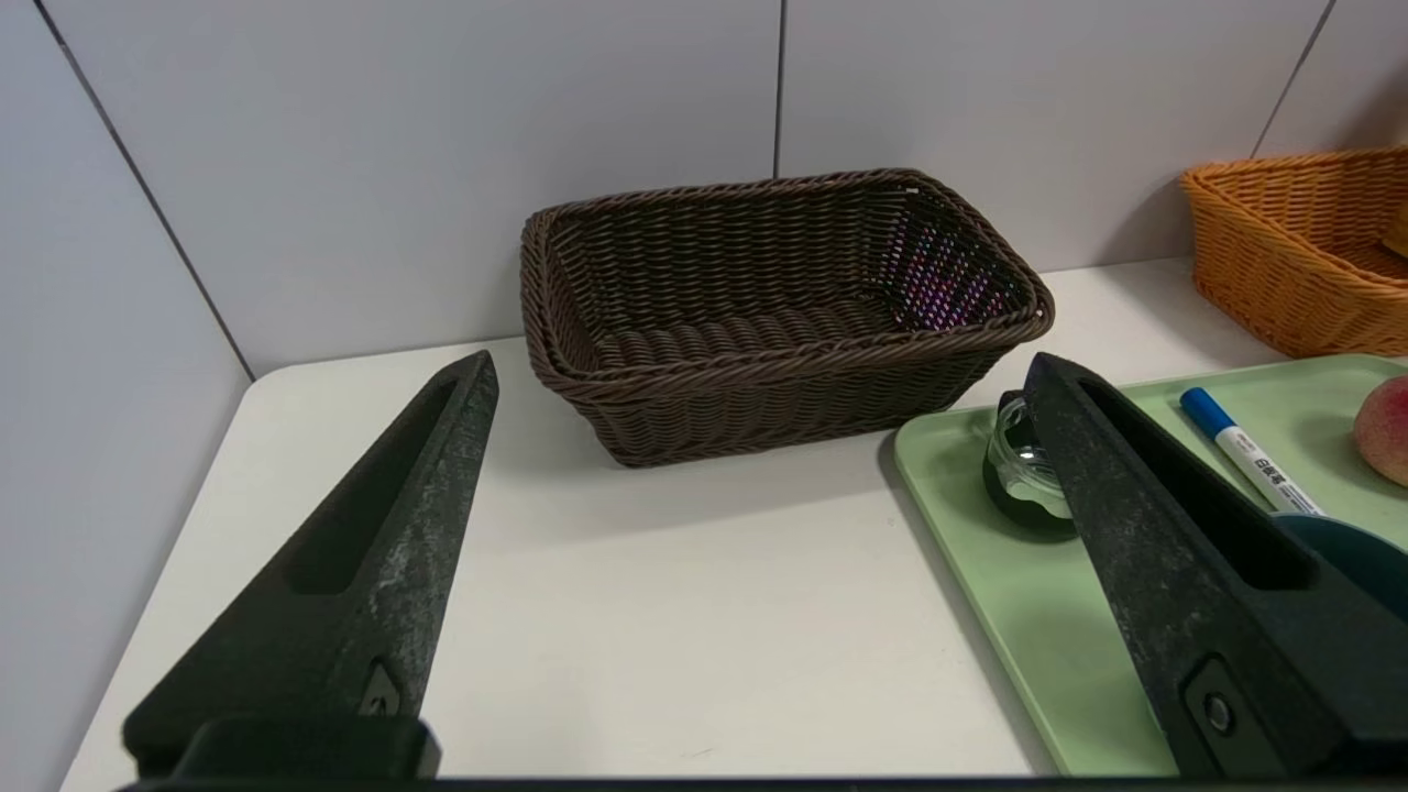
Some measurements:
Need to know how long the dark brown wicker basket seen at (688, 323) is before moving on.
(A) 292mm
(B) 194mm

A

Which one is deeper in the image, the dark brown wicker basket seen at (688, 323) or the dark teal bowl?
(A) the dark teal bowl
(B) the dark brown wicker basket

B

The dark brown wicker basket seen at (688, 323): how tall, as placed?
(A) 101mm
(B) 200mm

A

